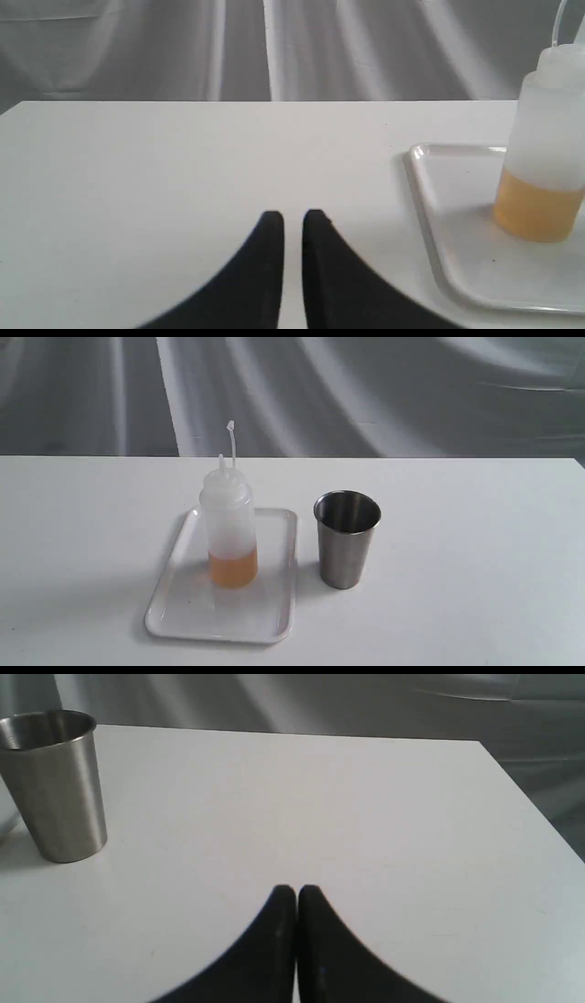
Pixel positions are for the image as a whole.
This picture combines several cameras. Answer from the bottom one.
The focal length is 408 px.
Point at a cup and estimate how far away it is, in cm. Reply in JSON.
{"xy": [54, 783], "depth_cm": 34.4}
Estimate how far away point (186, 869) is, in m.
0.39
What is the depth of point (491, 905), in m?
0.39
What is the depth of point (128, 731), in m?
0.65
